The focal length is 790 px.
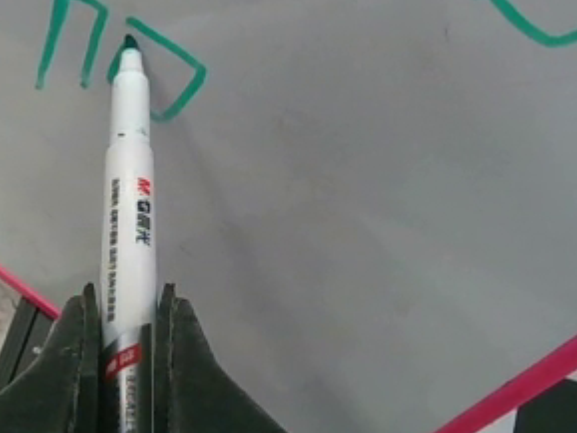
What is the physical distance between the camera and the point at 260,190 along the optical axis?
192 millimetres

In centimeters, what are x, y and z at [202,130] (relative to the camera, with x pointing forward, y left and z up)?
(18.8, 2.1, 2.1)

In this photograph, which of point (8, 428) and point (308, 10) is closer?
point (8, 428)

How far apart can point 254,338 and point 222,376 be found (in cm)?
13.2

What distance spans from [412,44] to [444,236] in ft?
0.15

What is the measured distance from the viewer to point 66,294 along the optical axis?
270 millimetres

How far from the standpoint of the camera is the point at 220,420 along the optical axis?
0.09m

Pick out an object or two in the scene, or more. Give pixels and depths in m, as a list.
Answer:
- marker (128, 160): 0.151 m

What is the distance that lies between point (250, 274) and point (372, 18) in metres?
0.09

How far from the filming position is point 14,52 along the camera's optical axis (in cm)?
20.3

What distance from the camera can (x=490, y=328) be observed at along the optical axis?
186 millimetres

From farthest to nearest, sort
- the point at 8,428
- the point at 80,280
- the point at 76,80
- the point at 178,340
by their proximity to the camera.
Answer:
the point at 80,280, the point at 76,80, the point at 178,340, the point at 8,428

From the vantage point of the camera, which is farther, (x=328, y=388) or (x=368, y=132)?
(x=328, y=388)

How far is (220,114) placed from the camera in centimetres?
18.2

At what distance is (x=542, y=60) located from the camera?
0.14 meters

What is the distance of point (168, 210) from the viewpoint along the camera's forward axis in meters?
0.21

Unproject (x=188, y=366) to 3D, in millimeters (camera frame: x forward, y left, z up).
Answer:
(104, 13, -20)

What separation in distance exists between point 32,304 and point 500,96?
20.1 centimetres
